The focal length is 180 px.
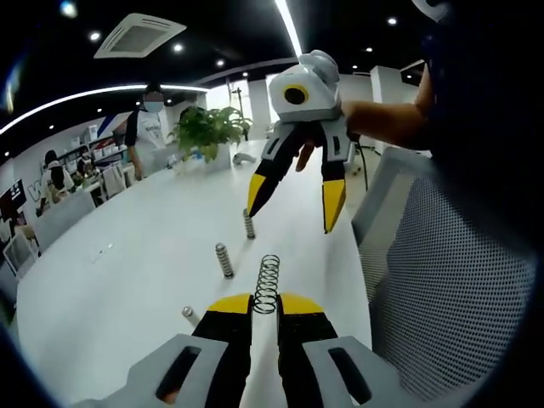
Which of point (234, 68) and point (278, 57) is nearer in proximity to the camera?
point (278, 57)

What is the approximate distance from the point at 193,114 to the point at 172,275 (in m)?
0.717

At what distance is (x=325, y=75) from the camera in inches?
5.81

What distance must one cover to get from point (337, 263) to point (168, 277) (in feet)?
0.874

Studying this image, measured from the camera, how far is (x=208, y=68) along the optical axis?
3577 millimetres

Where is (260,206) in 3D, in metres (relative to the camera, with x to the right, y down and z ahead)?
(-0.009, -0.006, 0.206)

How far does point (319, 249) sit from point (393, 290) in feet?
0.448

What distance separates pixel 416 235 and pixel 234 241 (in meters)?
0.294

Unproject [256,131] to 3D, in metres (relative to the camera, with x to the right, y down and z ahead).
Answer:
(-0.365, -2.340, 4.923)

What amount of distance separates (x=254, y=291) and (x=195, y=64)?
5.239 metres

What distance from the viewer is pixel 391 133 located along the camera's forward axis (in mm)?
234

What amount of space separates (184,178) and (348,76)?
17.814 ft

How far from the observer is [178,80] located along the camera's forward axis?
3667 millimetres

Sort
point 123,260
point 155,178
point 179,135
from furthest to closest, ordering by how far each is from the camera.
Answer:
point 155,178 > point 179,135 > point 123,260

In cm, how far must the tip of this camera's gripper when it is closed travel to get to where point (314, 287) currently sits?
12.1

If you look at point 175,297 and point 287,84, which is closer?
point 287,84

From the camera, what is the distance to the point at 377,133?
9.45 inches

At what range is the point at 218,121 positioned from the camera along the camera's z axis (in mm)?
692

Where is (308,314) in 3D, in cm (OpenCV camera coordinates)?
(2.0, 5.1, 7.6)

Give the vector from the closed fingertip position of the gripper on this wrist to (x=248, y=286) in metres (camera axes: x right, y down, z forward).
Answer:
(-0.031, 0.044, 0.113)

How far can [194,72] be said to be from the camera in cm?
356.5

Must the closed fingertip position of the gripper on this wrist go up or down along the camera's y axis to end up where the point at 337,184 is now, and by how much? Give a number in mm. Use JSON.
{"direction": "up", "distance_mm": 83}

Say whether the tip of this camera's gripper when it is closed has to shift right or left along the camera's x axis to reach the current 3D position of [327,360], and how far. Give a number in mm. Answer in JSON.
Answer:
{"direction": "right", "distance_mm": 17}

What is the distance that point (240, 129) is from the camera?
2.640 ft

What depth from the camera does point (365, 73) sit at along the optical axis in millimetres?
3557

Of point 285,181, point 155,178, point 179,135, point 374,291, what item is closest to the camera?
point 374,291
